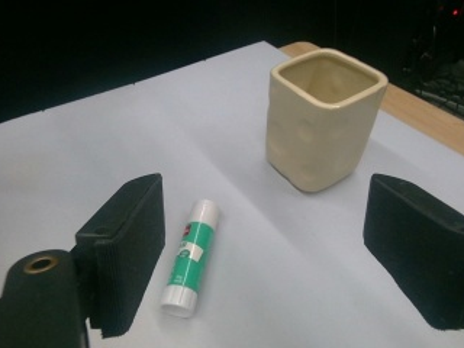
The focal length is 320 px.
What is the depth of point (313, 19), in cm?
141.8
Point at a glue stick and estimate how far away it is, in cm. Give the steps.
Location: (187, 257)
Opposite edges: (174, 313), (212, 201)
Span in the image = √((212 − 174)² + (313 − 201)²) = 118 px
Actual span ≈ 9.8 cm
Distance = focal length × actual span / span in the image = 320 × 9.8 / 118 = 26.6 cm
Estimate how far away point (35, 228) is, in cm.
29.7
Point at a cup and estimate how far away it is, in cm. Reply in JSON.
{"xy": [321, 118], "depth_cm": 24.7}
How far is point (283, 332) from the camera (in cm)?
22.8
